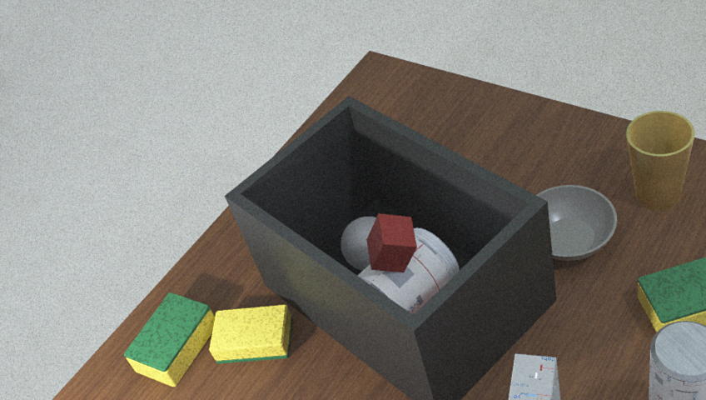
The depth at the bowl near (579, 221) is 1134 mm.
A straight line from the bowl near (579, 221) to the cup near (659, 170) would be 120 mm long.
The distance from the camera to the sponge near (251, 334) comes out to 1090 mm.
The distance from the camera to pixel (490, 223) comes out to 1038 mm.
